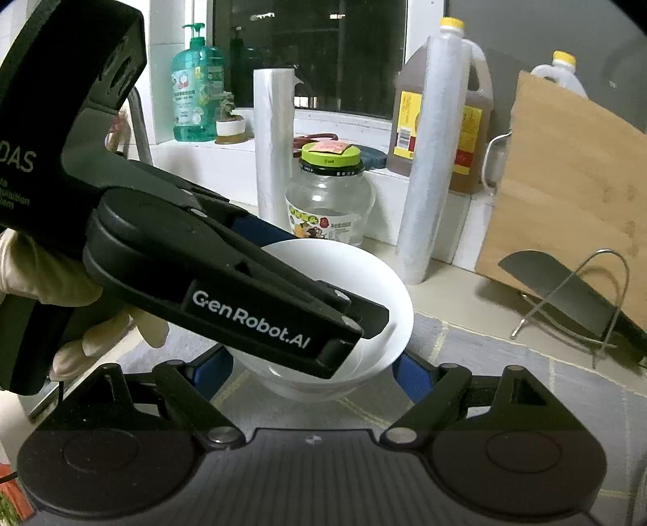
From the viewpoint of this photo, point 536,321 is 317 mm away.
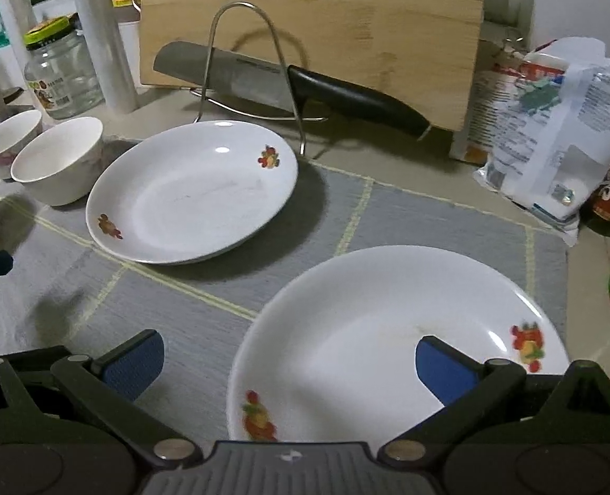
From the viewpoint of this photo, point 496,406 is 71 mm away.
